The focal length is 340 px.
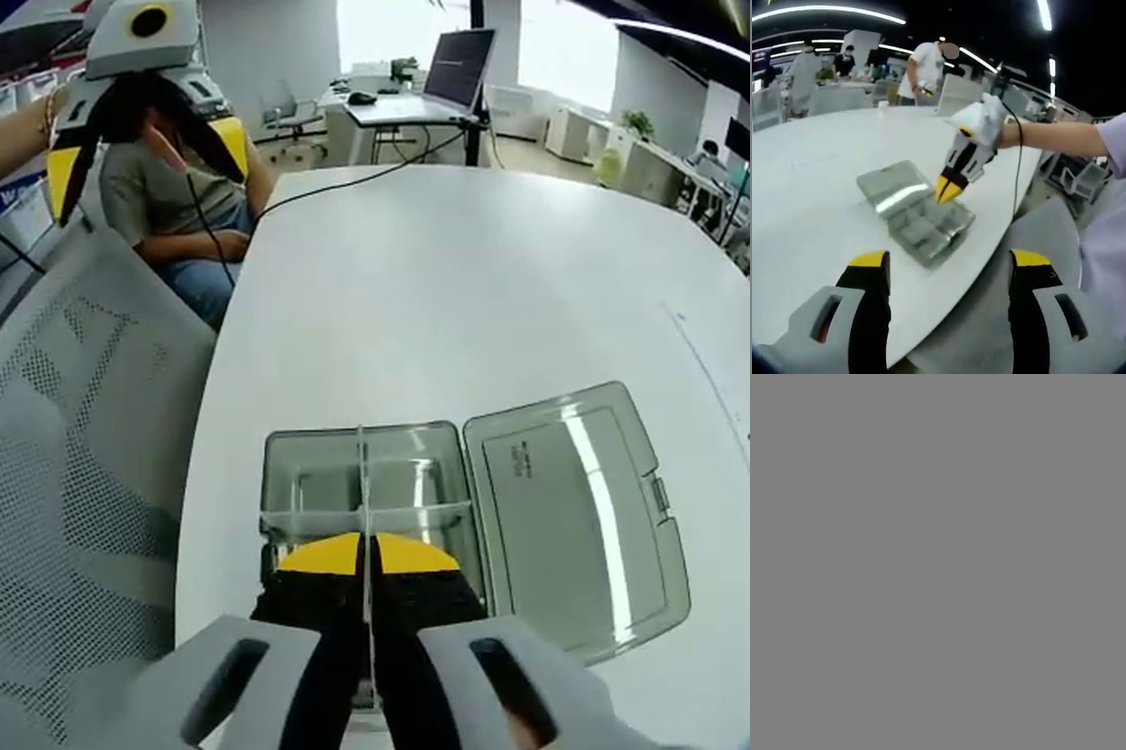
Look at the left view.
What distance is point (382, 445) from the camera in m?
0.212

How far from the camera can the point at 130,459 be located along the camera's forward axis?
0.215m

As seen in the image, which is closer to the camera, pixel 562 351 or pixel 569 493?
pixel 569 493

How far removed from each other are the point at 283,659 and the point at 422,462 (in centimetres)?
18.6

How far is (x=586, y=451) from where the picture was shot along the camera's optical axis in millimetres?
175

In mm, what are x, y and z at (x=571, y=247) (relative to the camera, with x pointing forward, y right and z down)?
(428, 299, -192)

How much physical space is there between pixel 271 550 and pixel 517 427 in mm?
161

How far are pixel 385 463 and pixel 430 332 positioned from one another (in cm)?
13.9

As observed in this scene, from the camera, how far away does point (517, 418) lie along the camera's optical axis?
0.663 ft

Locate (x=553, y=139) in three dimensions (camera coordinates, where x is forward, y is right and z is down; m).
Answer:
(3.193, 2.346, -3.046)

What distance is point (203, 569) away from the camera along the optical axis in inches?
7.25

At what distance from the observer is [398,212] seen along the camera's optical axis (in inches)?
18.47

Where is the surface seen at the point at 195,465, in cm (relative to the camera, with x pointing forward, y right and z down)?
(23.2, -13.8, 7.0)

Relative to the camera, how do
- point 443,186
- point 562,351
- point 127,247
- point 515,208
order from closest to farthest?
point 127,247 → point 562,351 → point 515,208 → point 443,186

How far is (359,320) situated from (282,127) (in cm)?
368.3

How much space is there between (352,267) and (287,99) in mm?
3943

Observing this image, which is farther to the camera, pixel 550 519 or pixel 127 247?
pixel 127 247

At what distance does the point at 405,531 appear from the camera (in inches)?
7.72

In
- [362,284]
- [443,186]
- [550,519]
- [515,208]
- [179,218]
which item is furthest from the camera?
[179,218]

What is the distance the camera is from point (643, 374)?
28.3 centimetres

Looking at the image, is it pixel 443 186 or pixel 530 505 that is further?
pixel 443 186

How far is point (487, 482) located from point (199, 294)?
79.0 cm

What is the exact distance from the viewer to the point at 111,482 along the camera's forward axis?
19.4 cm
